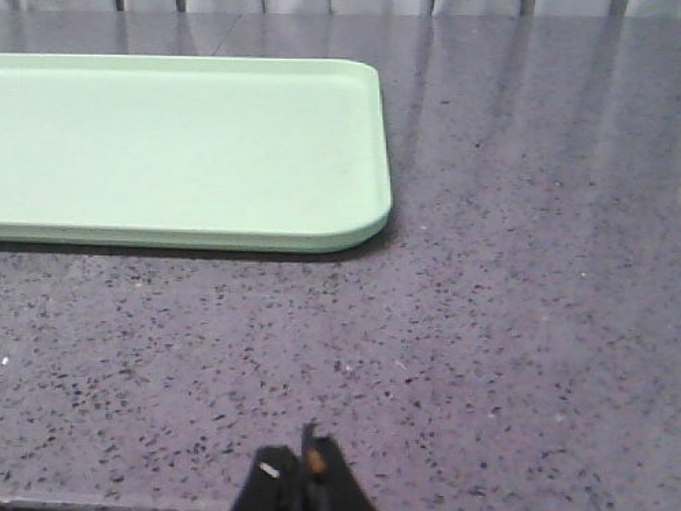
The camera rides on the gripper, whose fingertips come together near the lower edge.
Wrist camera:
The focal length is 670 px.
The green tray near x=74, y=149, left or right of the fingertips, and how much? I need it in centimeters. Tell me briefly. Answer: I'd say 12.2 cm left.
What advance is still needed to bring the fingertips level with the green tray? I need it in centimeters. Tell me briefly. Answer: About 28.0 cm along the axis.
